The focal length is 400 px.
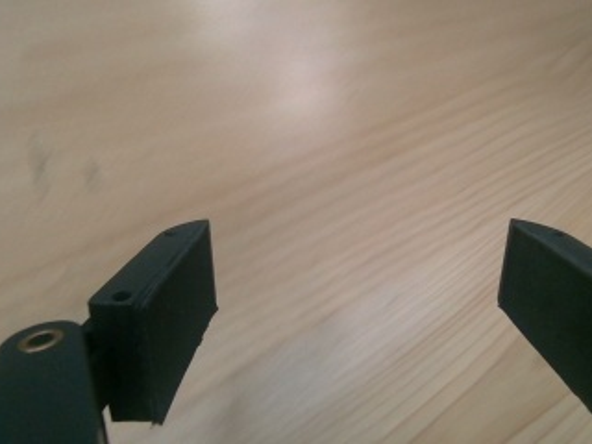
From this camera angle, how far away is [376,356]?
154mm

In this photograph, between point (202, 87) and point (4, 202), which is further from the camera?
point (202, 87)

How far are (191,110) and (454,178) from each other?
154 millimetres

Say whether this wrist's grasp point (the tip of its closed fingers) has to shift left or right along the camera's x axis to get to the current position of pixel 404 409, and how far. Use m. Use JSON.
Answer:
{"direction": "right", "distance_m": 0.024}

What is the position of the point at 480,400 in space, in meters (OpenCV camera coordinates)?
(0.068, 0.066, 0.145)

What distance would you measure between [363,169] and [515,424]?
0.133 m

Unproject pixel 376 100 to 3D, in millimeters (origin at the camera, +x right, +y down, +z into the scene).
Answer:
(51, -76, 250)

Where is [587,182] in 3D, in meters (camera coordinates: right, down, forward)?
(0.163, -0.022, 0.214)

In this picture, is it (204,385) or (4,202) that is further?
(4,202)

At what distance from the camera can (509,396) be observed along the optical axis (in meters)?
0.146

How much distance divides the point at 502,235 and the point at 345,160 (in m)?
0.089

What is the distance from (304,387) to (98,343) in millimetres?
95

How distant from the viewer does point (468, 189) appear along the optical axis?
0.209 metres

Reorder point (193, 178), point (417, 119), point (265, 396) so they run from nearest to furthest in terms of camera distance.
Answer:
point (265, 396) < point (193, 178) < point (417, 119)

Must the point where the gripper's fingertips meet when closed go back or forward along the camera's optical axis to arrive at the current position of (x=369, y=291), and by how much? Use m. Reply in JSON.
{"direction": "forward", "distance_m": 0.058}

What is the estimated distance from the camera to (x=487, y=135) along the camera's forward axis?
235 millimetres

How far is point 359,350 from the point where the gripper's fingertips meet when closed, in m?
0.060

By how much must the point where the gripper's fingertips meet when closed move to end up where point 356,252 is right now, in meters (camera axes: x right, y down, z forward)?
(0.012, 0.006, 0.069)

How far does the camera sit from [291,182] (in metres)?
0.207

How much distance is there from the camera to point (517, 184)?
212mm

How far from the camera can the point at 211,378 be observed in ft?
0.482

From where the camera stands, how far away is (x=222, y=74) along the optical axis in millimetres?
260

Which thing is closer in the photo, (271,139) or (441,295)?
(441,295)

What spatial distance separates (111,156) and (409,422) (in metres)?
0.186

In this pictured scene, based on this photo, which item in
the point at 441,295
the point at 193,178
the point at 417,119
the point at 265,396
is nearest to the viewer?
the point at 265,396

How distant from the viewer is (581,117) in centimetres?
25.0

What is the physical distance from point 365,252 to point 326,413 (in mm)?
71
